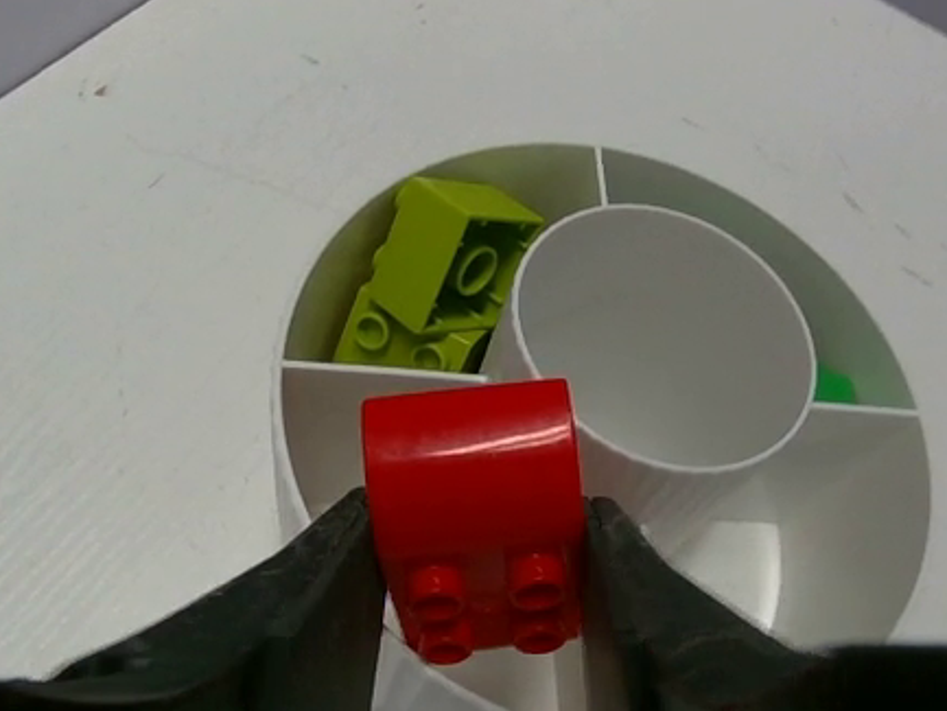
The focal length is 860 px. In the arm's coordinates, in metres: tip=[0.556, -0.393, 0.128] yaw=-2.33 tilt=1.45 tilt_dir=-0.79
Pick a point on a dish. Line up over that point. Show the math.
Dish: at (827, 543)
Where the gripper would land: (484, 514)
Offset right in the picture: about 0.103 m
Offset up in the picture: about 0.027 m, ignoring height (the point only appears below the landing spot because of the viewpoint)
Picture right, in the arm's axes = (cos(yaw), sin(yaw)) = (cos(-2.33), sin(-2.33)) = (-0.688, -0.725)
Picture up, in the arm's axes = (-sin(yaw), cos(yaw)) = (0.725, -0.688)
Move = offset right * picture right + offset up * picture up = 0.103 * (-0.688, -0.725) + 0.027 * (0.725, -0.688) = (-0.051, -0.093) m
Target = tip + move = (0.556, -0.393) + (-0.051, -0.093) = (0.505, -0.486) m
Length of the move = sqrt((-0.051)^2 + (-0.093)^2) = 0.106 m
Lined up already (within 0.02 m)? 0.106 >= 0.02, so no
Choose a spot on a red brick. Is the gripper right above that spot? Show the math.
Red brick: at (471, 486)
Where the gripper would land: (484, 514)
Offset right in the picture: about -0.005 m
Offset up in the picture: about -0.006 m, ignoring height (the point only appears above the landing spot because of the viewpoint)
Picture right, in the arm's axes = (cos(yaw), sin(yaw)) = (cos(-2.33), sin(-2.33)) = (-0.688, -0.725)
Picture up, in the arm's axes = (-sin(yaw), cos(yaw)) = (0.725, -0.688)
Move = offset right * picture right + offset up * picture up = -0.005 * (-0.688, -0.725) + (-0.006) * (0.725, -0.688) = (-0.001, 0.008) m
Target = tip + move = (0.556, -0.393) + (-0.001, 0.008) = (0.555, -0.385) m
Length of the move = sqrt((-0.001)^2 + 0.008^2) = 0.008 m
Lined up (within 0.02 m)? 0.008 < 0.02, so yes
